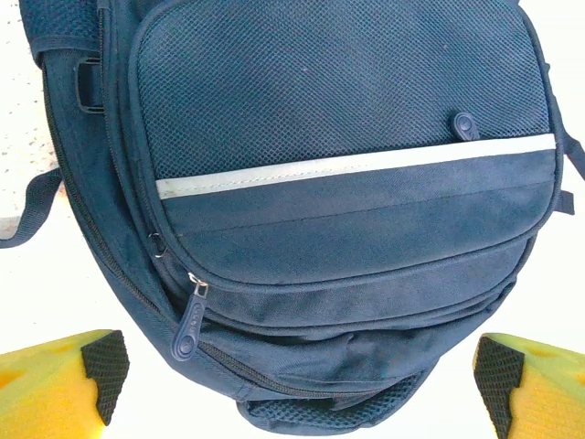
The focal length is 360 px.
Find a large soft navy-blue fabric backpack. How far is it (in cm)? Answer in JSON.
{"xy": [313, 185], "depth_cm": 18.0}
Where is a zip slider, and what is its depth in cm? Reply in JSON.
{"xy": [186, 340], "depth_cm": 16.8}
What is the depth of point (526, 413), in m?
0.073
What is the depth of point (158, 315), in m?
0.192
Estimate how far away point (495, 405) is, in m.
0.084
